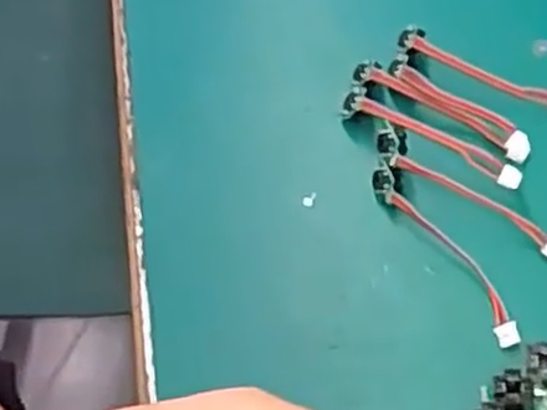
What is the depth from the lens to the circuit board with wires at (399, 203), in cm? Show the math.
Opposite edges: (375, 169), (520, 343)
Actual size across the view ≈ 8.8 cm
Apparent size = √((520 − 375)² + (343 − 169)²) = 226 px
Focal length ≈ 860 px
Distance from the camera = focal length × actual size / apparent size = 860 × 8.8 / 226 = 33.5 cm
